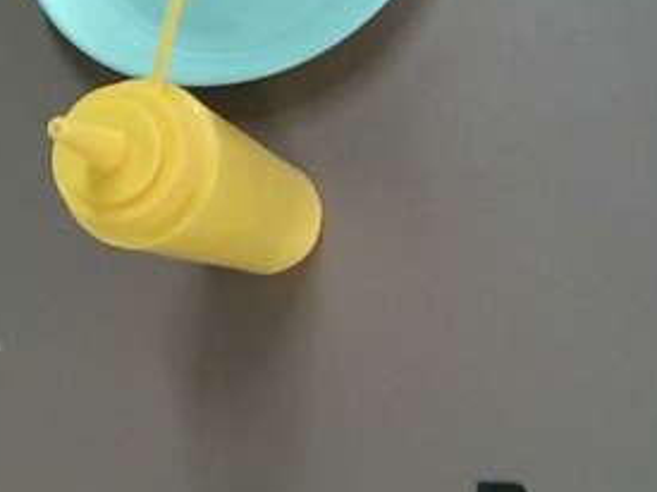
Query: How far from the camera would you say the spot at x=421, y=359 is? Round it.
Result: Maybe 36 centimeters.
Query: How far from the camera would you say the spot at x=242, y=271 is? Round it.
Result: Maybe 38 centimeters.
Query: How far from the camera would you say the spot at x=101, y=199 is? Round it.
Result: Maybe 24 centimeters.
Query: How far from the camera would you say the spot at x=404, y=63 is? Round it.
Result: Maybe 38 centimeters.
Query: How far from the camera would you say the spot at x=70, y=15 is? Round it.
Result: Maybe 39 centimeters.
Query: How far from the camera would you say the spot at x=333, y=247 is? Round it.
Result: Maybe 38 centimeters.
